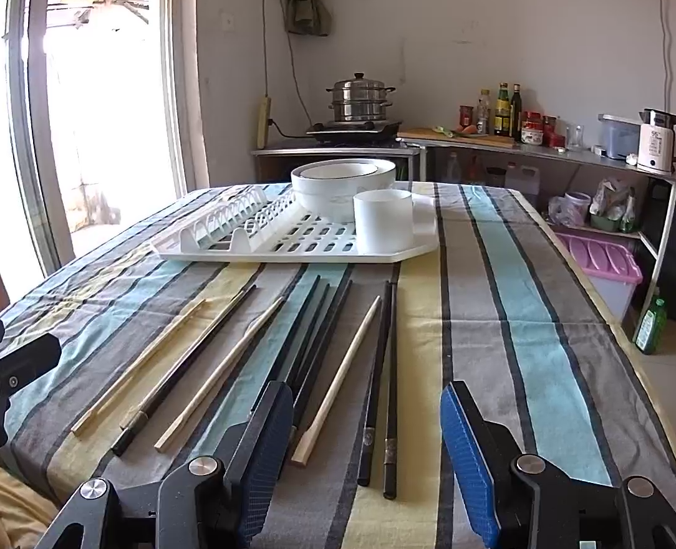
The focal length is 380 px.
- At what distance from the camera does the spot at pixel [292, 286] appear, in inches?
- about 15.2 inches
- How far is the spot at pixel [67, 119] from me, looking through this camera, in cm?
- about 217.4 centimetres
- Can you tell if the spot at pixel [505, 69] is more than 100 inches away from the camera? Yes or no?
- no
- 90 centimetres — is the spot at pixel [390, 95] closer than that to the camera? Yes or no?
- no
